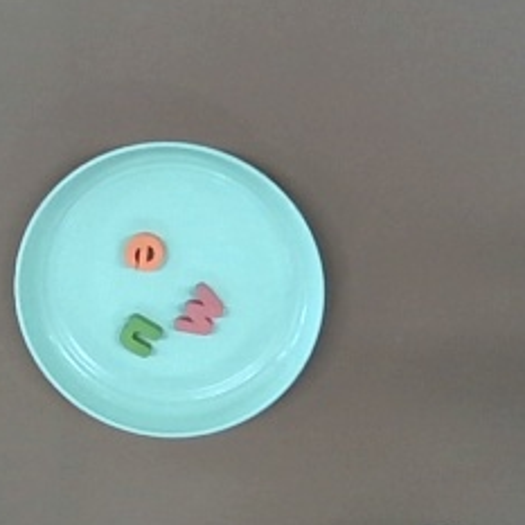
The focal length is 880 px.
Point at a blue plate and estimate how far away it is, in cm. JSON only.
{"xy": [235, 237], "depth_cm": 56.6}
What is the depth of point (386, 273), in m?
0.574
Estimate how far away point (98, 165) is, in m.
0.541
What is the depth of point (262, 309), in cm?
57.7
